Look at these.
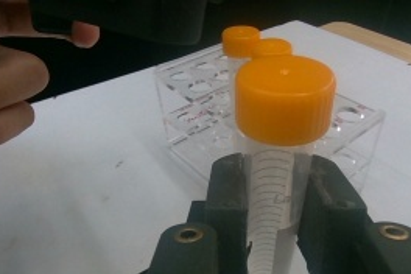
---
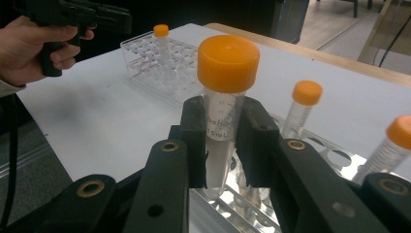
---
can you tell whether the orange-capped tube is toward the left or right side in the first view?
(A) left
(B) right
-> B
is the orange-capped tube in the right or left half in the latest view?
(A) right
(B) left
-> A
